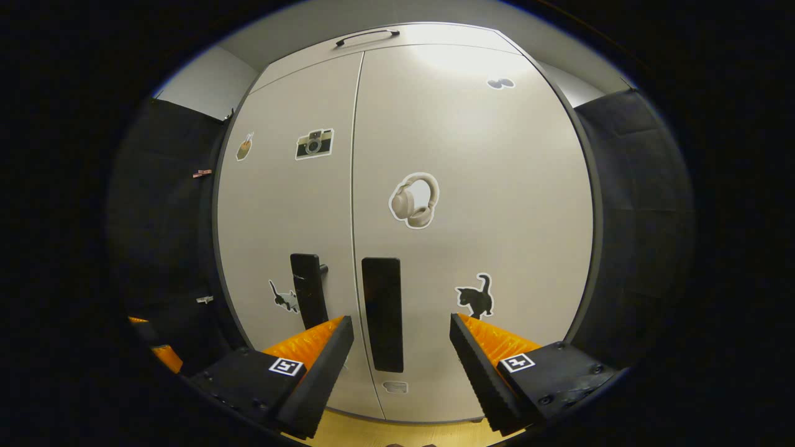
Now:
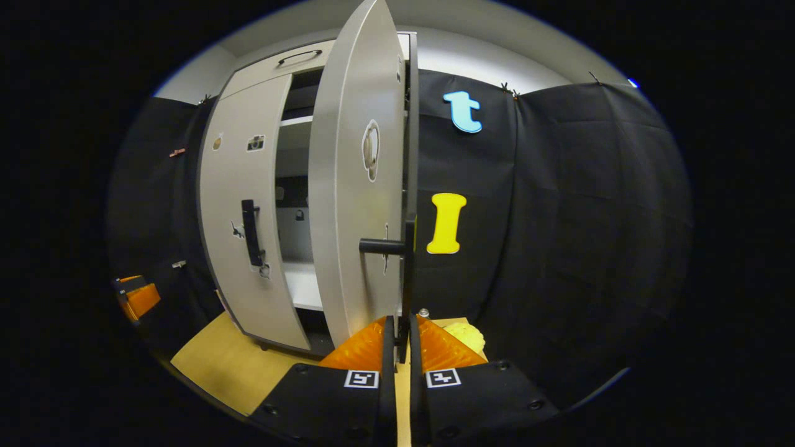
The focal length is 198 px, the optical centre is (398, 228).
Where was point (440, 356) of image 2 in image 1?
on the gripper
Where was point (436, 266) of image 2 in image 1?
hidden
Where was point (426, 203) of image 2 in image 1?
hidden
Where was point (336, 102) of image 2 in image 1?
moved
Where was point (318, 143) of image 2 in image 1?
moved
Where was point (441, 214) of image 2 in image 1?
hidden
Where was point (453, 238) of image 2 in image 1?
hidden
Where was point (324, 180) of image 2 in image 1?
moved
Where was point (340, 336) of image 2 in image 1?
moved
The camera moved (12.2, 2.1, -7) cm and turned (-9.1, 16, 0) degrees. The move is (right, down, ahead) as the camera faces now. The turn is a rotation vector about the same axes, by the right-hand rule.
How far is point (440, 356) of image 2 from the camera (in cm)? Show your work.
Same point in image 1: it moves with the camera, so can't triangulate
Depth by eye: about 7.7 cm
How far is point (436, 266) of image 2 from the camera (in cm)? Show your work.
Same point in image 1: hidden, so can't triangulate
Depth by eye: about 99.0 cm
